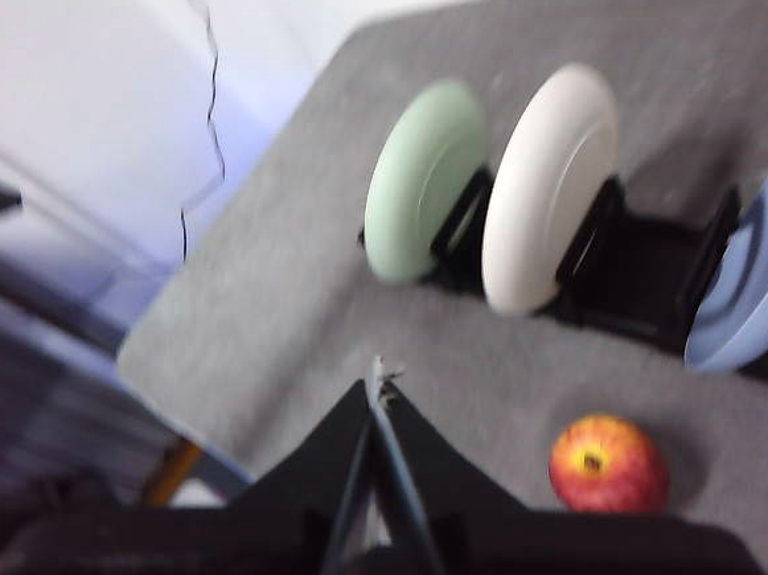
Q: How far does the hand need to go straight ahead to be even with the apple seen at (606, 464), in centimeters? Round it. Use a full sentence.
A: For the fingertips to be even with the apple seen at (606, 464), the arm must advance 20 cm.
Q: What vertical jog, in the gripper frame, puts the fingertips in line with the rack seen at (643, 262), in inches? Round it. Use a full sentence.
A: The up/down move of the end effector in its own frame that lines it up with the rack seen at (643, 262) is 4 in down.
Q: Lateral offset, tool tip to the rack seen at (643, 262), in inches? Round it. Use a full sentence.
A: Centering the tool tip on the rack seen at (643, 262) calls for a sideways translation of 9 in right.
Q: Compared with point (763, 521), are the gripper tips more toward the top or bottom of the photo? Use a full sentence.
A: The gripper tips are closer to the top edge than point (763, 521).
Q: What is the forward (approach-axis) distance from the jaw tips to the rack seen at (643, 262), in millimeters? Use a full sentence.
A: The axial distance from the jaws to the rack seen at (643, 262) is 367 mm.
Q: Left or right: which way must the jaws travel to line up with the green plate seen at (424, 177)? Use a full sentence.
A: Relative to the end effector, the green plate seen at (424, 177) falls on the right.
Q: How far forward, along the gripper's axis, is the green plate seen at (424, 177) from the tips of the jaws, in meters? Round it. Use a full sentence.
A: Measured along the approach axis, the fingertips are short of the green plate seen at (424, 177) by 0.39 m.
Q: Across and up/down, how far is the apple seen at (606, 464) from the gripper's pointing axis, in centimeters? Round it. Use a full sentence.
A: To center the apple seen at (606, 464) on the tool axis, the gripper moves 15 cm right and 18 cm down.
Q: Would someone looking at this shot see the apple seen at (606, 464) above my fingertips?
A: No.
